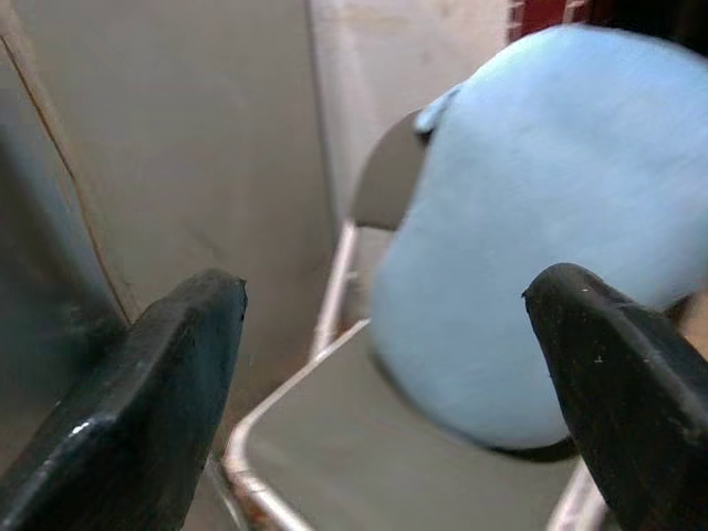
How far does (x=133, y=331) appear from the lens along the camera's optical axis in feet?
0.23

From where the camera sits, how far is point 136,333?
69mm

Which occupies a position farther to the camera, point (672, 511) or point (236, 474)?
point (236, 474)

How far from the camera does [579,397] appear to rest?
82mm

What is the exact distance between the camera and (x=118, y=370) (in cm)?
6.2

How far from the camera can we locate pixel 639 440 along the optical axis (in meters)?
0.07

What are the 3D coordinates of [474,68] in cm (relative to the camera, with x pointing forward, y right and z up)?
(58.3, 15.2, 24.9)

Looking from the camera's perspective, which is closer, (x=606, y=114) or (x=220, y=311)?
(x=220, y=311)

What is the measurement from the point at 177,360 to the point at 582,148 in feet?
1.42

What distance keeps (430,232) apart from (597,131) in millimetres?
202

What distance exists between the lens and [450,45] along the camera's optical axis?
0.59m

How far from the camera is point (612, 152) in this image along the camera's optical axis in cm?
39.7

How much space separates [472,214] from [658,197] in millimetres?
169

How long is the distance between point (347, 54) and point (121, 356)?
0.72 m

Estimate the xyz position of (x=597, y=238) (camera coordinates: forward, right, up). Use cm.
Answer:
(40.0, 21.5, 1.8)

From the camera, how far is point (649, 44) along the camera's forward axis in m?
0.40

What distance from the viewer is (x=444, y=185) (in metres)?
0.52

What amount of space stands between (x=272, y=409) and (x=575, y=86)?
51.5 centimetres

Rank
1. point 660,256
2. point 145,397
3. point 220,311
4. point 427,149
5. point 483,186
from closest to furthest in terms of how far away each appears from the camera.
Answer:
point 145,397
point 220,311
point 660,256
point 483,186
point 427,149

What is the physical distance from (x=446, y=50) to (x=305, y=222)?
366 millimetres

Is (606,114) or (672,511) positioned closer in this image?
(672,511)

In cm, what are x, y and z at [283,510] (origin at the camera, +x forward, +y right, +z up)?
(48.0, -7.9, -27.1)

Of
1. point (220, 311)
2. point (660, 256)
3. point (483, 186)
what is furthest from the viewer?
point (483, 186)
